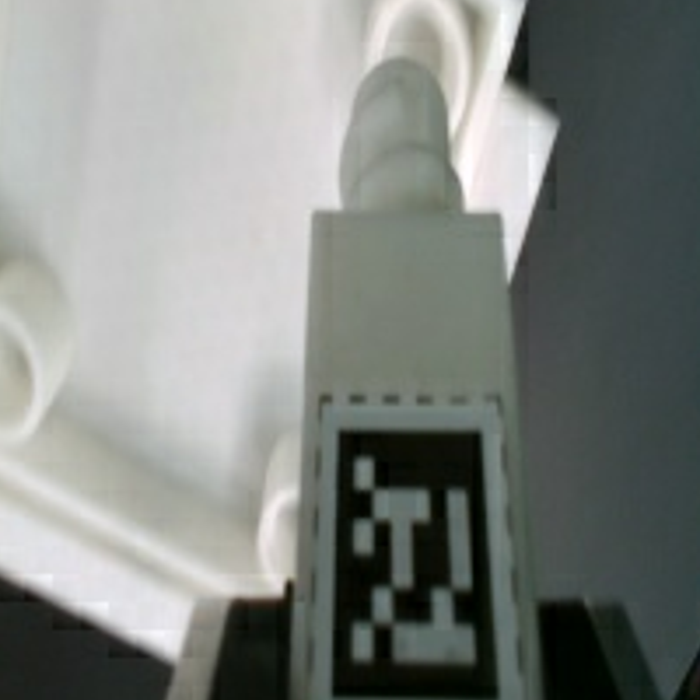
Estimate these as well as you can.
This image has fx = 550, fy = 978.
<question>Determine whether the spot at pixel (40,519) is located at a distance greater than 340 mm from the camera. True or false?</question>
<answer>false</answer>
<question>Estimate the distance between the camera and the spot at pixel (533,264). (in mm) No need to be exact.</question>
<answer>219 mm</answer>
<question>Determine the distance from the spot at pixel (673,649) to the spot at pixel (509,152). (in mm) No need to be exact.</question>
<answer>163 mm</answer>
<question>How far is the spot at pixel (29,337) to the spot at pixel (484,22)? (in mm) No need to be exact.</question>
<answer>173 mm</answer>
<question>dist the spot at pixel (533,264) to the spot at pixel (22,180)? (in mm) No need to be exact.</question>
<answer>197 mm</answer>
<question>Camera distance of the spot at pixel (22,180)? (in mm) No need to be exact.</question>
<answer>211 mm</answer>
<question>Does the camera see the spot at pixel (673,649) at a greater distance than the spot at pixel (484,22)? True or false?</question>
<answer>true</answer>
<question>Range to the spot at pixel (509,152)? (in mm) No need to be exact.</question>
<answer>201 mm</answer>
